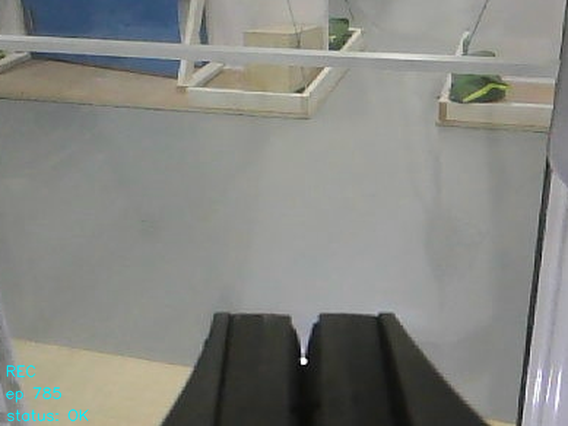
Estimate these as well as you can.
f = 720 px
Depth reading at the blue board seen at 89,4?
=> 567 millimetres.
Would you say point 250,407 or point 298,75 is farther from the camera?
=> Point 298,75.
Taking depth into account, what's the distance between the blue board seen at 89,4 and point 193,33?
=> 91 millimetres.
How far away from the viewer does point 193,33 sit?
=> 543 millimetres.
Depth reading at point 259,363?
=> 102 millimetres.
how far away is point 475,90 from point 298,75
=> 130 millimetres.
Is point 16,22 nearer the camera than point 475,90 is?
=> No.
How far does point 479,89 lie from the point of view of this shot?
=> 504 millimetres.
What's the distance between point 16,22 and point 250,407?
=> 584 millimetres.
